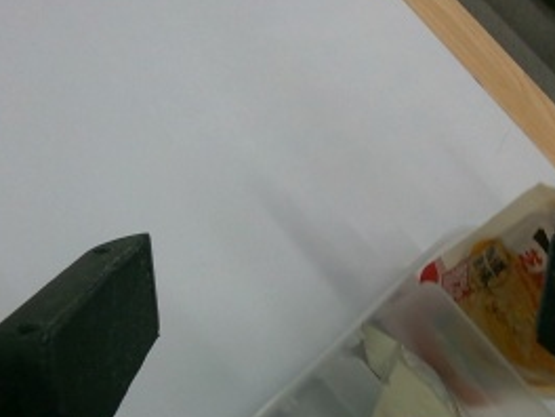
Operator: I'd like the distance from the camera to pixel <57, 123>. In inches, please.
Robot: Roughly 10in
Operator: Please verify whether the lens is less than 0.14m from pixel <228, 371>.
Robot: No
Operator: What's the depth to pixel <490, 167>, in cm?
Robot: Roughly 33cm
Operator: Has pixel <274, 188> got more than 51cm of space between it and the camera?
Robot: No
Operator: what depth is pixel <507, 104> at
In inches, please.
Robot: Roughly 16in
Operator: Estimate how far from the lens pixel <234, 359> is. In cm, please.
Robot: Roughly 24cm
